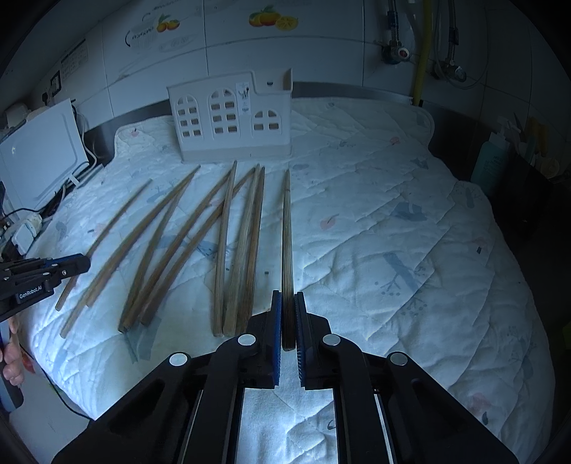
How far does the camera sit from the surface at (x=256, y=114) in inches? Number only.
10.8

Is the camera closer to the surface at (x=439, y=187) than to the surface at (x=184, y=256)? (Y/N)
N

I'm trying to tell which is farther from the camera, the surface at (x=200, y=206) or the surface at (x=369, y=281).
surface at (x=200, y=206)

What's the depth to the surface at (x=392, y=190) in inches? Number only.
10.0

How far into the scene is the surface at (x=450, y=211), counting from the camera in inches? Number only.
8.6

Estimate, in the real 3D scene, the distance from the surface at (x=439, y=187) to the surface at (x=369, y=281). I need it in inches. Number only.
8.7

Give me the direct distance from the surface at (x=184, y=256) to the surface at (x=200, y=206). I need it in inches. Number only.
3.0

